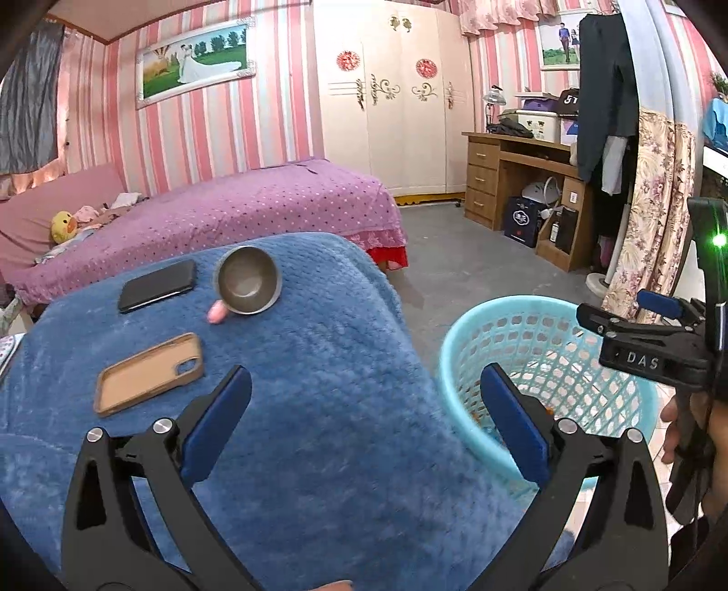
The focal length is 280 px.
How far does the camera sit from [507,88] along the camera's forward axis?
1.846 m

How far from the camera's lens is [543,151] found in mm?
1388

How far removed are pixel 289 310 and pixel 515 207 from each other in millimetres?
1934

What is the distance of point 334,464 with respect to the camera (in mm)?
164

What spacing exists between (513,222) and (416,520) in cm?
204.6

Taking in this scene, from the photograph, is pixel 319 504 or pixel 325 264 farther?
pixel 325 264

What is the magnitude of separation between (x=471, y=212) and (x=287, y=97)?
2134mm

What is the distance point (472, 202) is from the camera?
6.983ft

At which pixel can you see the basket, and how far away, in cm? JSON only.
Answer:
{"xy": [523, 303], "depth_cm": 31.2}

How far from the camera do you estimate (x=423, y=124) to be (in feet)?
7.487

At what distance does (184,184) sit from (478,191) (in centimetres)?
284.4

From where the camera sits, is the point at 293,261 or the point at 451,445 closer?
the point at 451,445

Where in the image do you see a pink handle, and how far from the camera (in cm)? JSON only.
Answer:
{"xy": [218, 312], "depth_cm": 29.6}

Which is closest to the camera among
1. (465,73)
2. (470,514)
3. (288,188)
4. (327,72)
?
(470,514)

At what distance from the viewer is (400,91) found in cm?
206.9

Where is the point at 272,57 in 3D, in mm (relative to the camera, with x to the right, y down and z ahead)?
(-929, -2354, 2014)

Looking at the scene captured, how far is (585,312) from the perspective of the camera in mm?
161

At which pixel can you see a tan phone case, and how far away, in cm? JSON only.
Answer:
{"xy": [148, 373], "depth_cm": 23.0}

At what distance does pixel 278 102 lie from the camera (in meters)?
2.303

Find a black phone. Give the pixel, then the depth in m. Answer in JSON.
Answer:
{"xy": [157, 287], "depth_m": 0.365}

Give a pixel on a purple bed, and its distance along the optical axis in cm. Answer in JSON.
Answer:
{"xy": [228, 205], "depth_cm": 98.6}

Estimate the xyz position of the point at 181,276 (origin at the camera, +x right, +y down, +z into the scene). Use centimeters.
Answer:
(-29.3, -2.1, 38.3)

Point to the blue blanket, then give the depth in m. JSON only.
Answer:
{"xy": [319, 409], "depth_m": 0.202}
